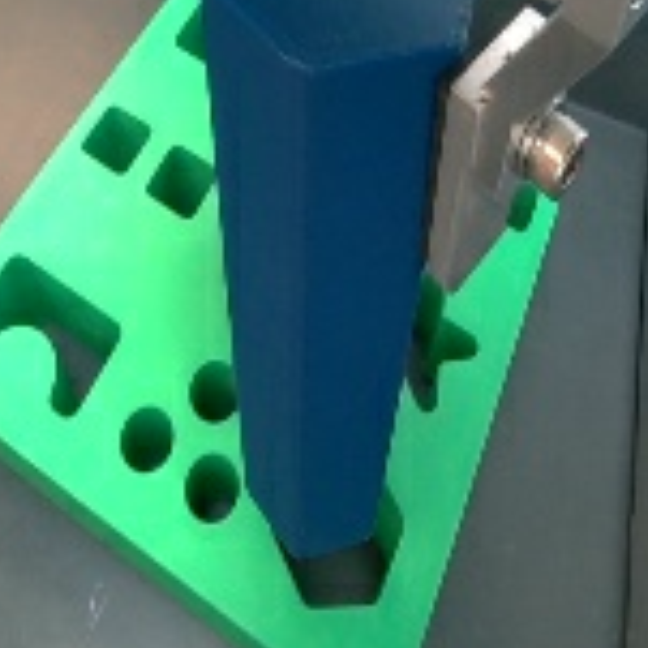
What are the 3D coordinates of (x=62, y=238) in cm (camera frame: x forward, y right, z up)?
(31.0, -12.1, 3.0)

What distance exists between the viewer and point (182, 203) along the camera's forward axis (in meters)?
0.362

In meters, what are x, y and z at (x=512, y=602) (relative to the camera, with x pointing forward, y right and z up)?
(0.316, 0.088, -0.097)

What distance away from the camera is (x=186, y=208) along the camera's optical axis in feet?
1.192

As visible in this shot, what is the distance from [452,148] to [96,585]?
25.3cm

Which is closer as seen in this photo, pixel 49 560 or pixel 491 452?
pixel 49 560

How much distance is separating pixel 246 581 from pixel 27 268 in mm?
151

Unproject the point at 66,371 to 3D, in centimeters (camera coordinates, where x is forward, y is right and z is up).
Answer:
(31.0, -11.8, -1.6)

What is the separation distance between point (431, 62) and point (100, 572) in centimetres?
25.8

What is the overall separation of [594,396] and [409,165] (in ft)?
0.882

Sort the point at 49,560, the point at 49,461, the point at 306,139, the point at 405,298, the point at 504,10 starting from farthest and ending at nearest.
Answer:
the point at 504,10 > the point at 49,560 > the point at 49,461 > the point at 405,298 > the point at 306,139

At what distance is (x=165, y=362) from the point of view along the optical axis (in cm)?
29.2

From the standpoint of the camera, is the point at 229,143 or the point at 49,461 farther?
the point at 49,461

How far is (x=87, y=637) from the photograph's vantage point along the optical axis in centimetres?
29.8

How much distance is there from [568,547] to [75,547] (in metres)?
0.233

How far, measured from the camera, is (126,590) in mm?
306

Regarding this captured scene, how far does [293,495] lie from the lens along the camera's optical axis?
0.196 meters

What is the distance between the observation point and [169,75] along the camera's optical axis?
1.146 feet

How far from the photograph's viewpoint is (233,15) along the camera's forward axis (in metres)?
0.113

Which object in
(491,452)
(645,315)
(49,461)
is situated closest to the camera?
(49,461)

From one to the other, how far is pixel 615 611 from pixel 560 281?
13.6 centimetres

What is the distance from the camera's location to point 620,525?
0.332m

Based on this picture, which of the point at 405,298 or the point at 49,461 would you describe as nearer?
the point at 405,298
